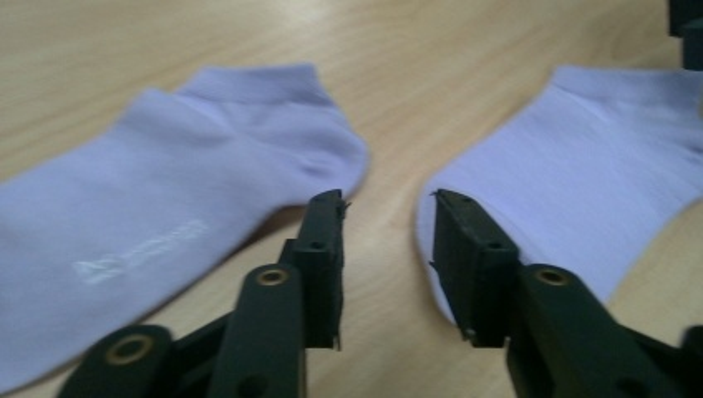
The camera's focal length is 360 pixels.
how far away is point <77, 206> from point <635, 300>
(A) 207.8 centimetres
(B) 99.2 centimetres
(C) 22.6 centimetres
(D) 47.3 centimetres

C

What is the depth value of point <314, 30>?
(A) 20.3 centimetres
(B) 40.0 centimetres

A

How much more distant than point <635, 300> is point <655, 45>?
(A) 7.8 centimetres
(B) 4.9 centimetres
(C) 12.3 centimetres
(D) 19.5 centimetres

A

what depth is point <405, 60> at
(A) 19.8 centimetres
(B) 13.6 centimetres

A

